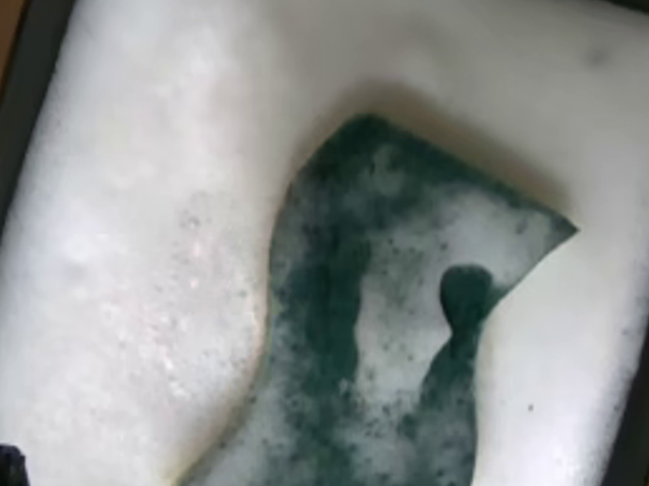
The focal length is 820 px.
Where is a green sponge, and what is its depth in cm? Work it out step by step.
Location: (366, 356)
Opposite edges: (268, 313), (475, 397)
Apparent size = √((475 − 268)² + (397 − 313)²) = 223 px
Real size ≈ 6.0 cm
Distance = focal length × real size ÷ apparent size = 820 × 6.0 ÷ 223 = 22.1 cm
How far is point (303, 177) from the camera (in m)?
0.214
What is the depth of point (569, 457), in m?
0.226
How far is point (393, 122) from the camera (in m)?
0.225
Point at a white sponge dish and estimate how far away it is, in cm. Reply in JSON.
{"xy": [13, 164], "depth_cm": 21.4}
